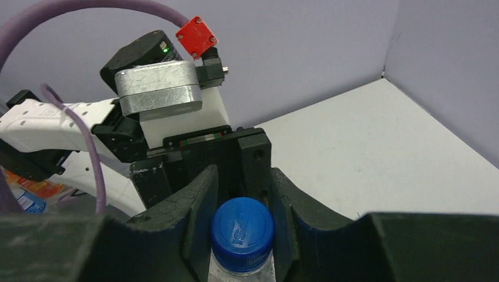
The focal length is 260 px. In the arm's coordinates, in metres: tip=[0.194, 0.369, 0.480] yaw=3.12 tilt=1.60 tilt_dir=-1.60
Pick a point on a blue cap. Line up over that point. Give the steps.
Blue cap: at (242, 226)
Spot straight below the gripper: below the image
Gap right in the image ≈ 0.005 m
Gap up in the image ≈ -0.041 m (as if seen from straight overhead; perspective puts the point's pixel above the landing spot)
Image right, in the arm's axes = (cos(yaw), sin(yaw)) = (cos(3.12), sin(3.12)) = (-1.000, 0.022)
Image up, in the arm's axes = (-sin(yaw), cos(yaw)) = (-0.022, -1.000)
Move = gap right × image right + gap up × image up = 0.005 × (-1.000, 0.022) + (-0.041) × (-0.022, -1.000) = (-0.004, 0.041) m
Target = tip + move = (0.194, 0.369) + (-0.004, 0.041) = (0.190, 0.410) m
Distance to move = √((-0.004)² + 0.041²) = 0.041 m
Lined up already (within 0.02 m)? 0.041 ≥ 0.02, so no
